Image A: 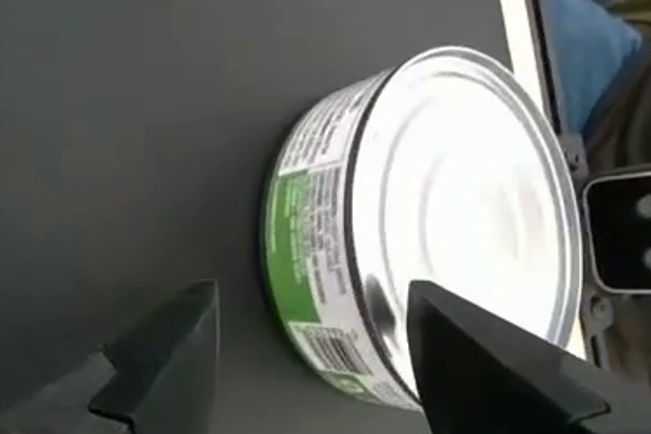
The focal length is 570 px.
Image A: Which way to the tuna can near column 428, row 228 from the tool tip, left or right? For the tuna can near column 428, row 228, it's right.
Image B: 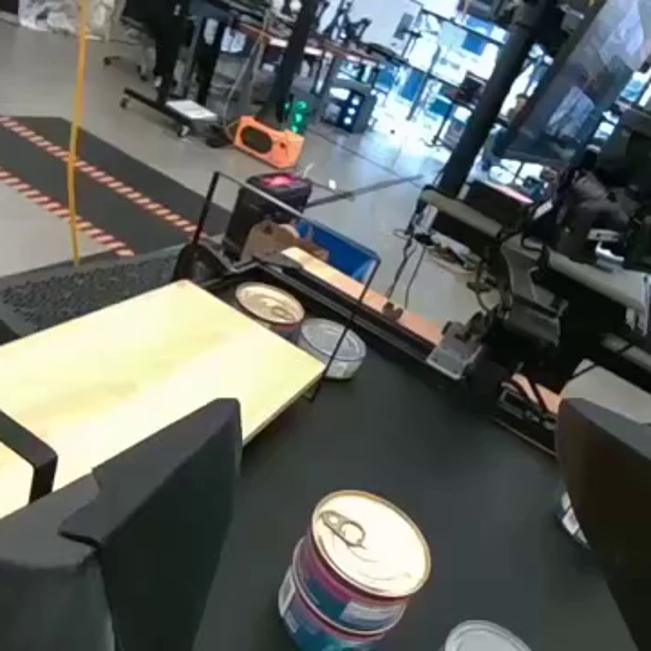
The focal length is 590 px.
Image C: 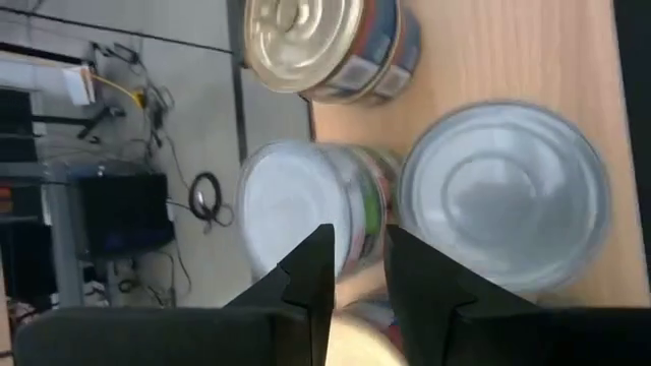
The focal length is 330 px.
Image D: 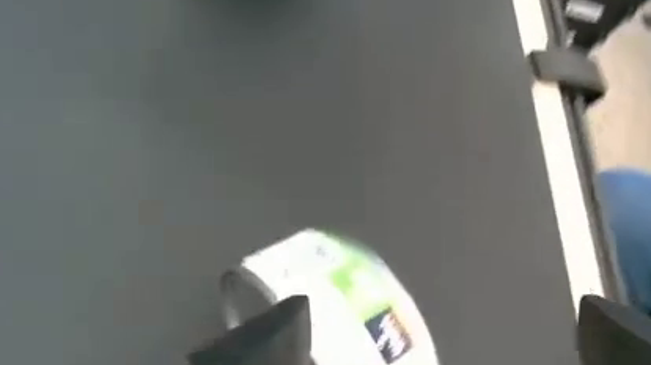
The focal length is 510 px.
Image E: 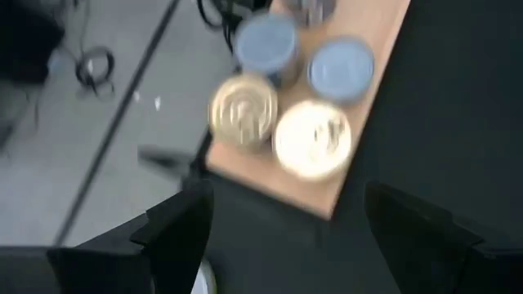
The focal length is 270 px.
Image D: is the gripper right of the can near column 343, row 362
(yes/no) yes
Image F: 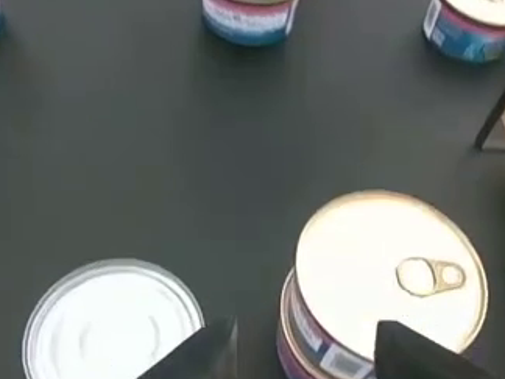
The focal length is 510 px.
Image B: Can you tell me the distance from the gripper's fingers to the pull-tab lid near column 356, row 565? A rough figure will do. The pull-tab lid near column 356, row 565 is 29 cm away.
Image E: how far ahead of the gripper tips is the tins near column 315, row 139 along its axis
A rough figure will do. Close to 17 cm.
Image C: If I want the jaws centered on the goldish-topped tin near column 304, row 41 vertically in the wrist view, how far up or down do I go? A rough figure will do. About 7 cm up.
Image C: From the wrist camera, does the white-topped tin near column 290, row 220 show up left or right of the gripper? From what I can see, left.
